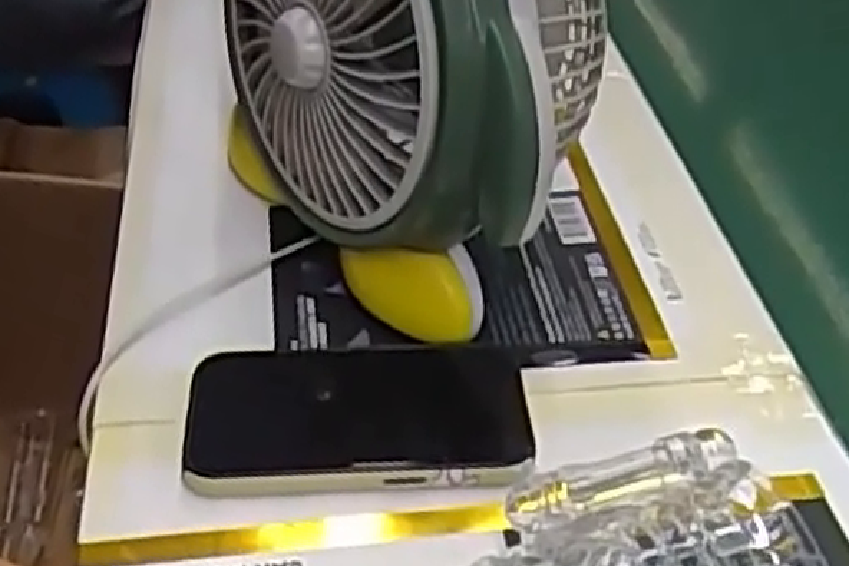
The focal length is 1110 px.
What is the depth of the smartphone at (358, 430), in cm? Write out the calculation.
Edges: (185, 426), (529, 413)
Actual size across the line of sight ~ 15.6 cm
Size in pixels = sqrt((529 - 185)**2 + (426 - 413)**2) = 344 px
Distance from the camera = focal length * actual size / size in pixels = 1110 * 15.6 / 344 = 50.3 cm
